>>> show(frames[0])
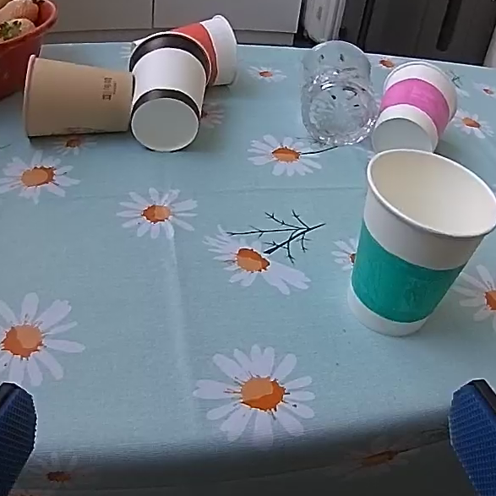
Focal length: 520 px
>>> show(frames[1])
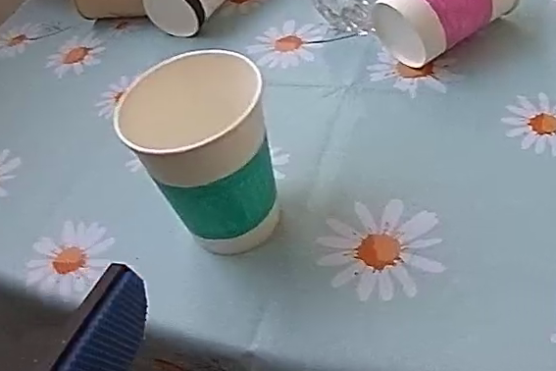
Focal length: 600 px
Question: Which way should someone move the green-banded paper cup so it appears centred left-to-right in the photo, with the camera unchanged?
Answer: right

